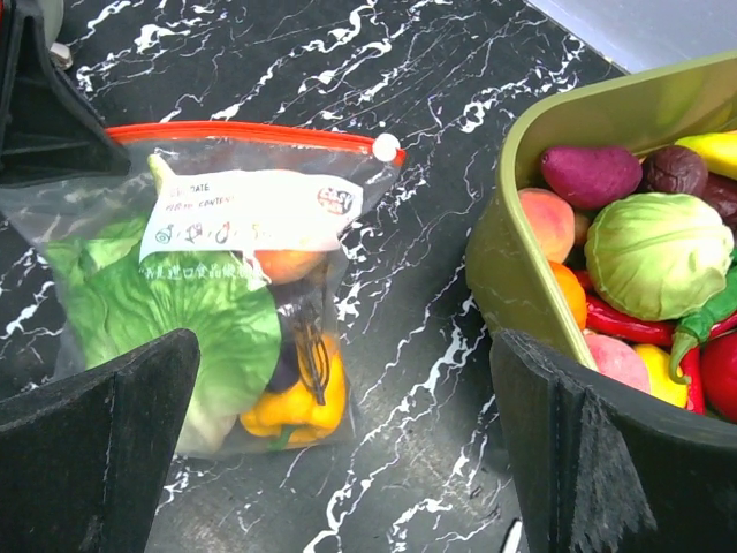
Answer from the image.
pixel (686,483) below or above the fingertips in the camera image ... below
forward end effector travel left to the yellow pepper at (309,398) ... 76 mm
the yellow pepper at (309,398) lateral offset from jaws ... left 33 mm
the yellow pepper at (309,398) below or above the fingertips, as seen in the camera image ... below
